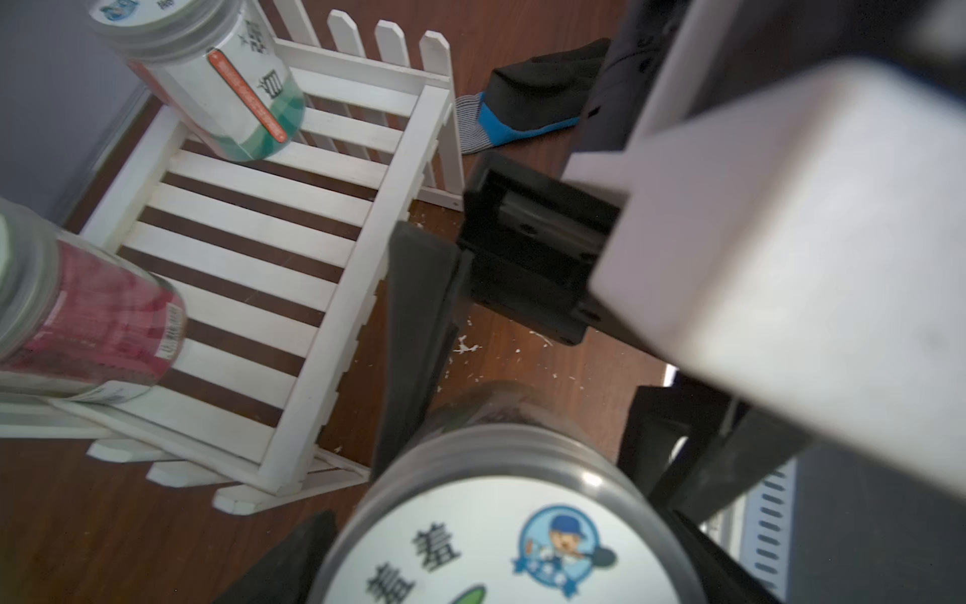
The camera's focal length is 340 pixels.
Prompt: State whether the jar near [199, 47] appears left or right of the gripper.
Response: left

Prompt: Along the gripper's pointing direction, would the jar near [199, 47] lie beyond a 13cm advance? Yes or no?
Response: yes

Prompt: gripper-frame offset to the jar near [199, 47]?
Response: 16.1cm to the left, 13.4cm up, 17.7cm forward

